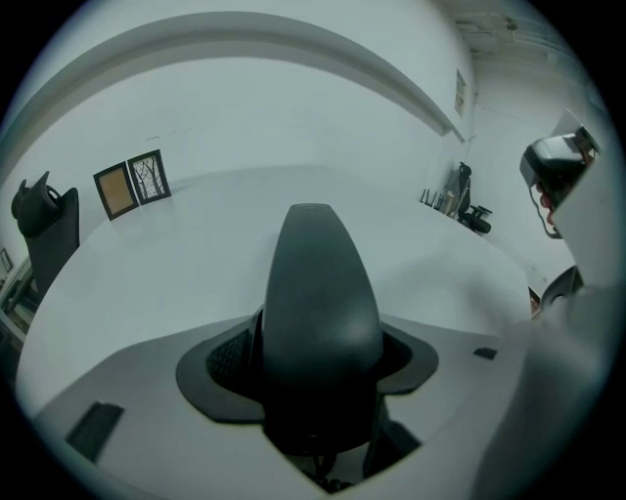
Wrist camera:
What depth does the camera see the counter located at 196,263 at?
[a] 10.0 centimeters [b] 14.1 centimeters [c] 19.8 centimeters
b
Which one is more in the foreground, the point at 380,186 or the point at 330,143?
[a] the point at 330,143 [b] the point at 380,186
a
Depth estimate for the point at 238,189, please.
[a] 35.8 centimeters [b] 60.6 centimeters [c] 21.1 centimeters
a
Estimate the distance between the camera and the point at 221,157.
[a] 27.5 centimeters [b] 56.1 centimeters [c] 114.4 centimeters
b
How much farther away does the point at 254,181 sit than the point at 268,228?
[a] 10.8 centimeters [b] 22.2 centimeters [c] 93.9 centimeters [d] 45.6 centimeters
b
